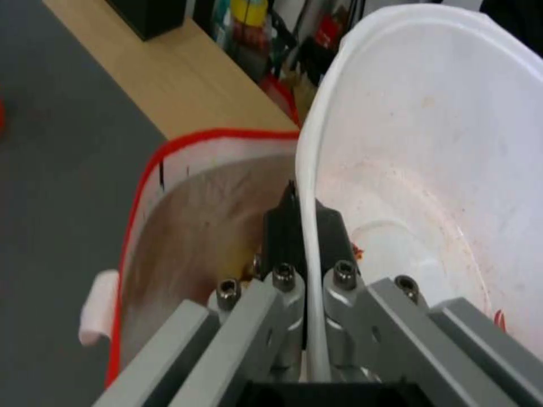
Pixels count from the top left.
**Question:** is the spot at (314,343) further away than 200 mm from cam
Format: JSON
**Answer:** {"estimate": false}

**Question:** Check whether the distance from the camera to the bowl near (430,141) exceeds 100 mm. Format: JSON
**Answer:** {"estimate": true}

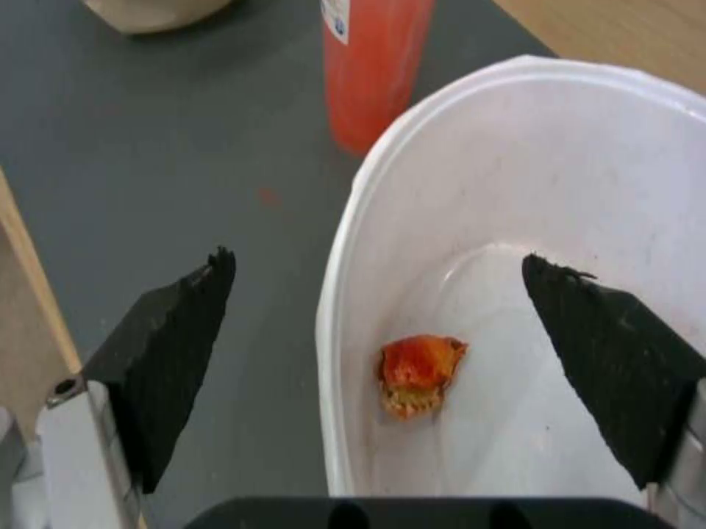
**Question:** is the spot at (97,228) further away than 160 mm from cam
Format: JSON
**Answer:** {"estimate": true}

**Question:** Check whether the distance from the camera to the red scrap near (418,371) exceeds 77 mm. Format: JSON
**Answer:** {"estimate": true}

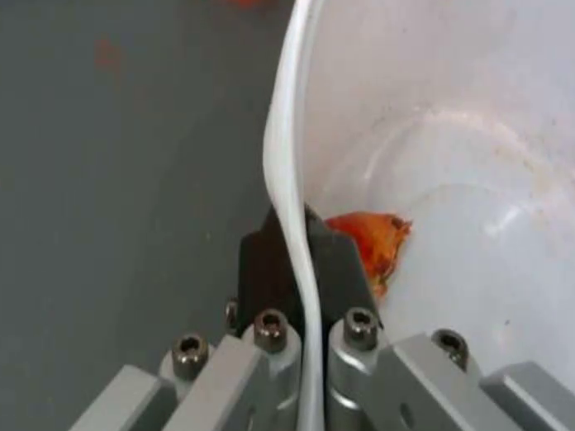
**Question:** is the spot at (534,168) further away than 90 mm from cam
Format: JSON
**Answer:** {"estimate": true}

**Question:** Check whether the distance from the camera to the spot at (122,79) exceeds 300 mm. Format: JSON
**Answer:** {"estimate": false}

